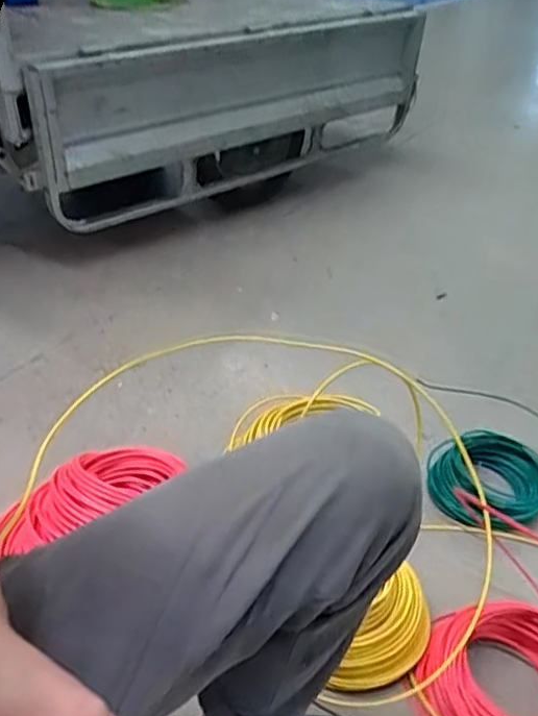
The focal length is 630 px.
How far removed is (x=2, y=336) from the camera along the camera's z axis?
4.251ft

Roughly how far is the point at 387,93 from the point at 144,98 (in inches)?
27.03

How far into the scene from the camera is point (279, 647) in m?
0.48

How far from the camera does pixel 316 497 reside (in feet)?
1.28

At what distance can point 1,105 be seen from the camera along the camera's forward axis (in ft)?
4.17

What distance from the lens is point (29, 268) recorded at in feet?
4.56

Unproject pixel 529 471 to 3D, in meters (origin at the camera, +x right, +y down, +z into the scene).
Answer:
(0.411, 0.180, 0.997)

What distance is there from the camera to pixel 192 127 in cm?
152.8

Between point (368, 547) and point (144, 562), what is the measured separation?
150mm

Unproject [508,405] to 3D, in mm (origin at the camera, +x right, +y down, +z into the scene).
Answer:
(377, 76, 996)

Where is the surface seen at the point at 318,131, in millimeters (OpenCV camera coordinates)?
(136, -620, 1739)

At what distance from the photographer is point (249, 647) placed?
1.422 ft

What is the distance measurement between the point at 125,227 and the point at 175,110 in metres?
0.31

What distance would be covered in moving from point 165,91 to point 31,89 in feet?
1.22

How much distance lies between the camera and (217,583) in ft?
1.34

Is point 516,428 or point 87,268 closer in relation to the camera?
point 516,428

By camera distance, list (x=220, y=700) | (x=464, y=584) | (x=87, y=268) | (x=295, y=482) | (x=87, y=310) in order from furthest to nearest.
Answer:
1. (x=87, y=268)
2. (x=87, y=310)
3. (x=464, y=584)
4. (x=220, y=700)
5. (x=295, y=482)

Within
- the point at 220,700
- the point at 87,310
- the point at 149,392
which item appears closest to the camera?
the point at 220,700

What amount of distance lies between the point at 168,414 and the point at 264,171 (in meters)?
0.86

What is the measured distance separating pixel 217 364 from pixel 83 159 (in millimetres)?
565

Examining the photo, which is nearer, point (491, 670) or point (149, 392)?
point (491, 670)

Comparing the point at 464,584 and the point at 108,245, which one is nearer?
the point at 464,584

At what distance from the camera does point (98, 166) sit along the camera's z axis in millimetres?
1428
